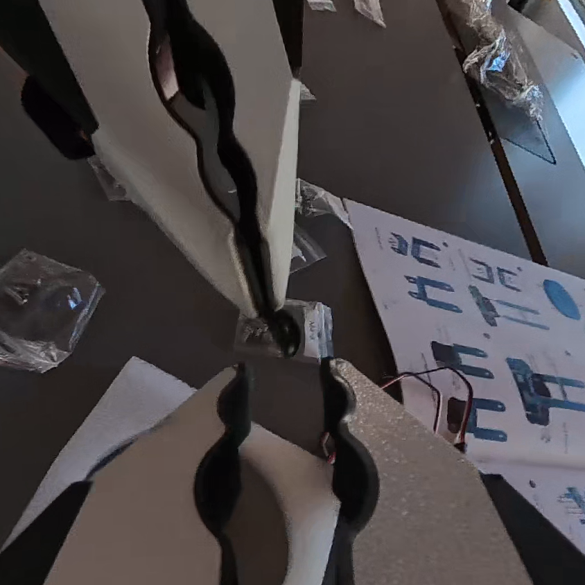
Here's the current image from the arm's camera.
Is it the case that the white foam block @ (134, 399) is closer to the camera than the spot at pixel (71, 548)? No.
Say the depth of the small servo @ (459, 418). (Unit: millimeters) 332 mm.
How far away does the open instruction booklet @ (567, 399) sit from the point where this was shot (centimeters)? 39.2 cm.
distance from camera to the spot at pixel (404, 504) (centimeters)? 8.3 cm.
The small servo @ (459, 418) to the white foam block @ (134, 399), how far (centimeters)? 19.8 cm.
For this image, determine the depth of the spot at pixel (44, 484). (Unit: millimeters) 199 mm.
